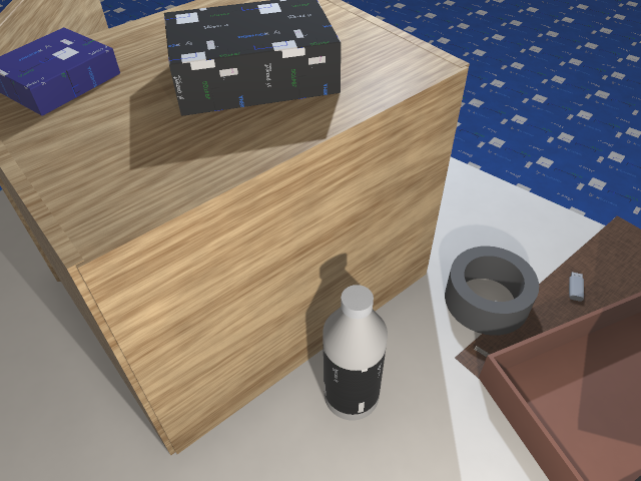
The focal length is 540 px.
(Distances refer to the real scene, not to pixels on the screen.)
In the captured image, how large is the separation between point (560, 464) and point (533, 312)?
0.729 feet

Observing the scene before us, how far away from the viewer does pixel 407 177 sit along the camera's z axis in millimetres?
576

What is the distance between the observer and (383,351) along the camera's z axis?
0.538 m

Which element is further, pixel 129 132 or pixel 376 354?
pixel 376 354

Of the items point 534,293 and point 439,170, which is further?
point 534,293

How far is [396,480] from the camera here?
0.574 m

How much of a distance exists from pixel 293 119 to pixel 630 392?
0.507 meters

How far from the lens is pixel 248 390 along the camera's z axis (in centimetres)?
61.9

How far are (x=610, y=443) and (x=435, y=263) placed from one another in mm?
307

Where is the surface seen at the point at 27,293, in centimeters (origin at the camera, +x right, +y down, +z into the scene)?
(-40.8, 7.3, 75.2)

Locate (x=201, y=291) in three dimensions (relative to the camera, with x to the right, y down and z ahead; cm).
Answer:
(-10.1, 4.3, 46.1)

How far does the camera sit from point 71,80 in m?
0.491

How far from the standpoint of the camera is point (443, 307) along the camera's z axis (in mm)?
726

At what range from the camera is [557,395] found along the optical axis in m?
0.634

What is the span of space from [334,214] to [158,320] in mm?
190

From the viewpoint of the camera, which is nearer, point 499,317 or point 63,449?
point 63,449

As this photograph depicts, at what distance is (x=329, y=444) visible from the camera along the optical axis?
60.1 cm
